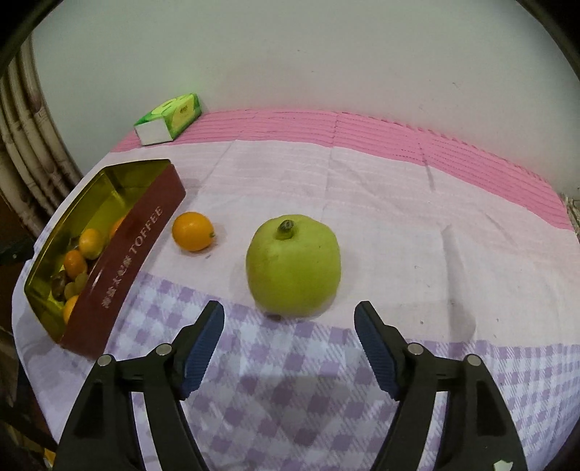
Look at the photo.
> Say which is more distant from the camera: the pear at pixel x=293, y=264 or point x=154, y=225.
point x=154, y=225
> So how far is the pear at pixel x=293, y=264 from point x=154, y=225, in cm?
17.0 centimetres
> Please report the distance between the lens and point x=428, y=84. (in cm)
25.8 centimetres
> camera to point x=260, y=418 distance pls
(in cm)
11.4 centimetres
